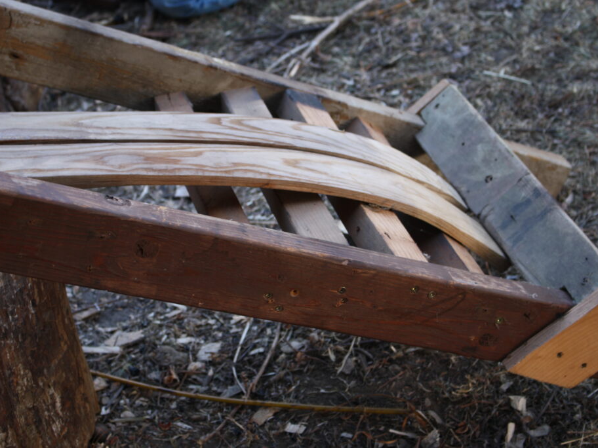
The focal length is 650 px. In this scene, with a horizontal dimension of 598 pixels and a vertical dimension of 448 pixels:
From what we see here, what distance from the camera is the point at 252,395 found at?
283 centimetres

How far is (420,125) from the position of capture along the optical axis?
119 inches

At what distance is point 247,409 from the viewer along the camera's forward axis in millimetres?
2759

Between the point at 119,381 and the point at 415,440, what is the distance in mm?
1319

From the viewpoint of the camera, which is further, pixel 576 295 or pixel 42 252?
pixel 576 295

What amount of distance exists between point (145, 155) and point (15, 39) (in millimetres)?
863

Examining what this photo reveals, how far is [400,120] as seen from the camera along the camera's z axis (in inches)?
118

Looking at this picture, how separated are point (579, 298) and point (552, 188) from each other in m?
1.25

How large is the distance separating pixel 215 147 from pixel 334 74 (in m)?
2.71

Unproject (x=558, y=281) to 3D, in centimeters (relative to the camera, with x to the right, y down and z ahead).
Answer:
(90, 20, 227)

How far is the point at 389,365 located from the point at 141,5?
445 centimetres

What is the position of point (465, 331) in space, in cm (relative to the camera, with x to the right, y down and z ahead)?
(53, 34, 206)

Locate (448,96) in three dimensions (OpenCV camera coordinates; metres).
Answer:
(0.69, -0.59, 2.98)

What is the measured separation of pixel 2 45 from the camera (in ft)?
7.99

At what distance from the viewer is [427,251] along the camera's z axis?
8.05 ft

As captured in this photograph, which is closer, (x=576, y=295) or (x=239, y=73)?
(x=576, y=295)

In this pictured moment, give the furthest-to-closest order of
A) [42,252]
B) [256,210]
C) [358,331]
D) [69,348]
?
[256,210], [69,348], [358,331], [42,252]

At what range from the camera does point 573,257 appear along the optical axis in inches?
88.8

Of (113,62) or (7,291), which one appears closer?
(7,291)

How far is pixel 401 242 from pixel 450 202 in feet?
2.04

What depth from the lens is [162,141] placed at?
2187 millimetres

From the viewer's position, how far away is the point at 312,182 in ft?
7.07

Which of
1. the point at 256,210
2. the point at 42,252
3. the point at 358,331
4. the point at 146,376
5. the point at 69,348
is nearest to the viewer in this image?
the point at 42,252
